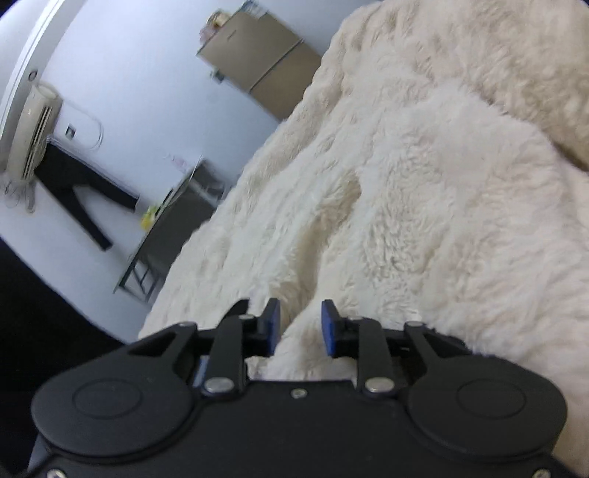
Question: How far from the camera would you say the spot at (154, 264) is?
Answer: 190.5 cm

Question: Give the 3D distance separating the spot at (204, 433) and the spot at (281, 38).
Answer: 138.9 cm

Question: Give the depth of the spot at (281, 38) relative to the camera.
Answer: 100.8 cm

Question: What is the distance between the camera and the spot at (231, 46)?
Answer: 100.4 cm

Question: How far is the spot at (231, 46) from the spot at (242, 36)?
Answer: 6.9 cm

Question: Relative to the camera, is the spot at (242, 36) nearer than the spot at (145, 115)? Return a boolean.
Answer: true

